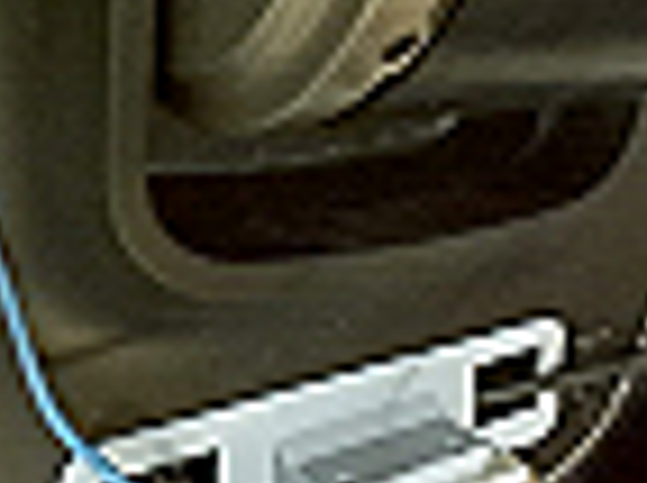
Q1. The spot at pixel (341, 59) or the spot at pixel (195, 195), farther from camera?
A1. The spot at pixel (195, 195)

Q2. How much distance separates the camera from the spot at pixel (296, 77)?
A2. 16.2 cm

Q3. Tell me if the spot at pixel (396, 469) is farther away than the spot at pixel (578, 341). Return a boolean.
A3. False

Q4. How far back from the lens is the spot at pixel (405, 68)?
A4. 16.7 cm

